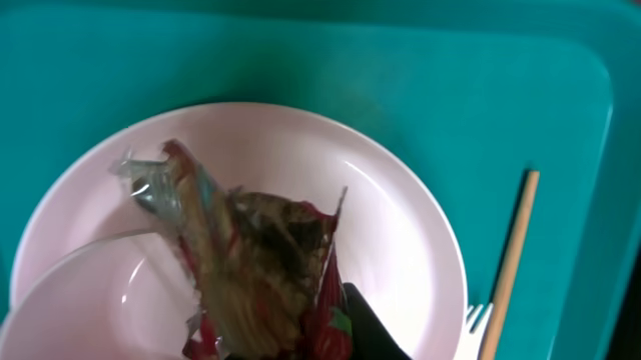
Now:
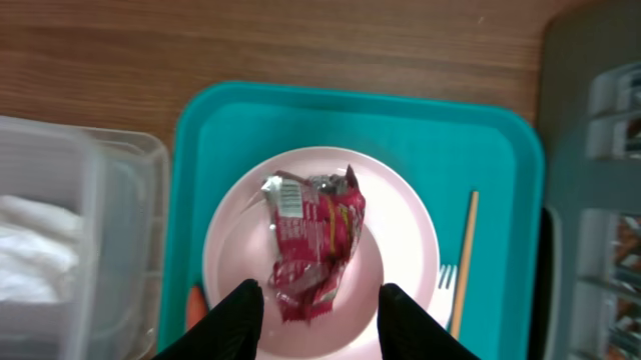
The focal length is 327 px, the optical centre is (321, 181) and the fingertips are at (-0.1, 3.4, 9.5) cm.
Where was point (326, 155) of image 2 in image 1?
[255, 118]
